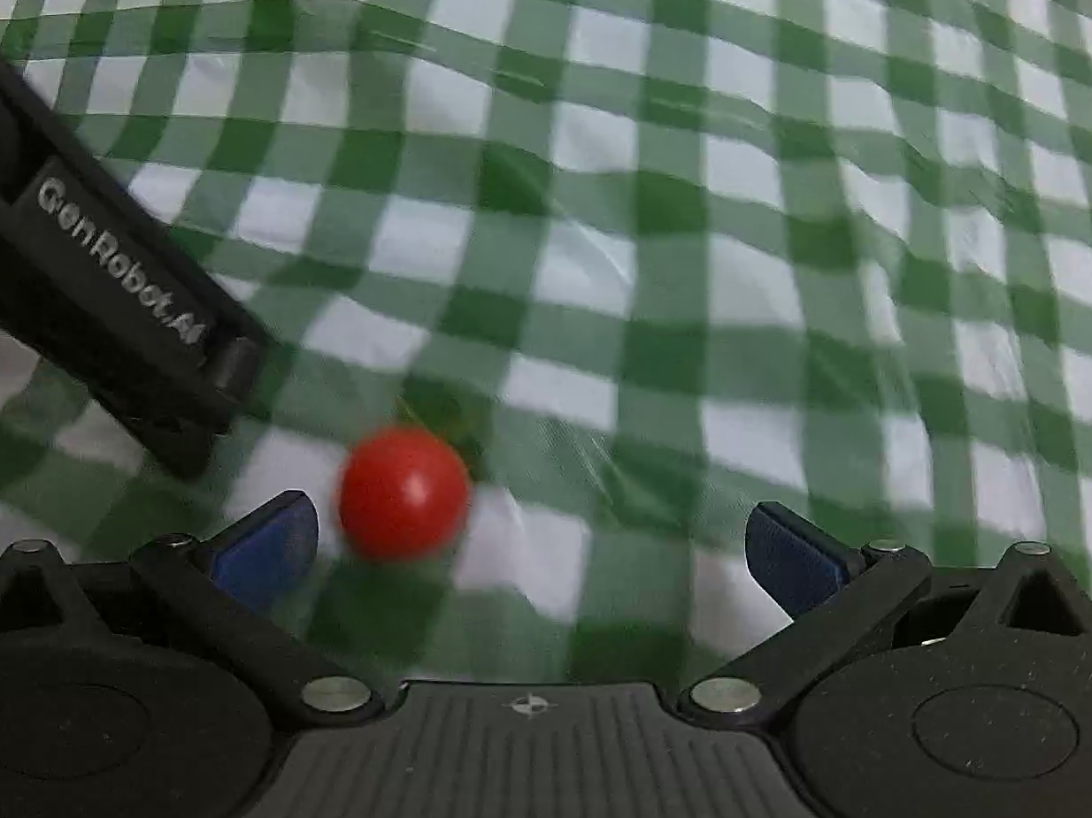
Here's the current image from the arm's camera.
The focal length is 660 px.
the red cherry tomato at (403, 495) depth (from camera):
0.151 metres.
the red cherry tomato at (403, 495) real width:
0.032 metres.
